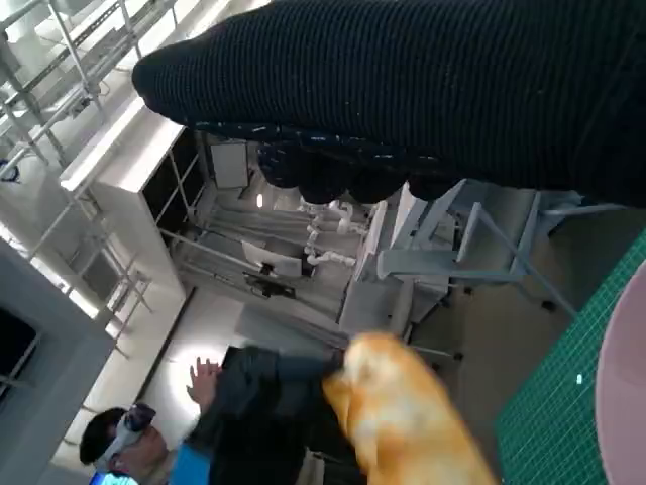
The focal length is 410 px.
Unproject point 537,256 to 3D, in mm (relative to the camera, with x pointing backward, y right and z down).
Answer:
(-2019, 1076, 76)

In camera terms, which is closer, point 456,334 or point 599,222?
point 599,222

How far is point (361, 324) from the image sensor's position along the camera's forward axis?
3.246 metres

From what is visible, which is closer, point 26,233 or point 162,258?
point 26,233

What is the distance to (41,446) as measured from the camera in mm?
2950

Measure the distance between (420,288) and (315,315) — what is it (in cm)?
160.1

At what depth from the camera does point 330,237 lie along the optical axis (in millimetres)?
4528

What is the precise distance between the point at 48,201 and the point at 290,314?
99.62 inches

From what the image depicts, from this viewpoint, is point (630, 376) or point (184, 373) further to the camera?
point (184, 373)

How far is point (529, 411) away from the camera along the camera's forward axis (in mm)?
472

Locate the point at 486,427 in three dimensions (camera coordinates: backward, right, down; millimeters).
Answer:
(-2031, 825, 939)

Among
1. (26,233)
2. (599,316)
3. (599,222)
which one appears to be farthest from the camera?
(26,233)

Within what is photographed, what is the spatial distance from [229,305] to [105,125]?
240.2 centimetres

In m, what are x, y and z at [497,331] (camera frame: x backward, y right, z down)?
(-2.238, 0.969, 0.503)

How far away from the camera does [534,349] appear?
181.2cm

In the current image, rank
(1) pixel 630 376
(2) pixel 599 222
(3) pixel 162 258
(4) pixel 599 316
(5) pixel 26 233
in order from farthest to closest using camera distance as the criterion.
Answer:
(3) pixel 162 258
(5) pixel 26 233
(2) pixel 599 222
(4) pixel 599 316
(1) pixel 630 376

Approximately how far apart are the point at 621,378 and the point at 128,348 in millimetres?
4695

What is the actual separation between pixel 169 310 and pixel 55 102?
8.283ft

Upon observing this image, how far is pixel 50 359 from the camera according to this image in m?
3.023

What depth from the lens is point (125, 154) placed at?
3071 millimetres

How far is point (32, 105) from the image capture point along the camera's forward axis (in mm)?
2342

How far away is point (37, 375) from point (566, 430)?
3.557 metres

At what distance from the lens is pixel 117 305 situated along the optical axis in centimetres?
402.2
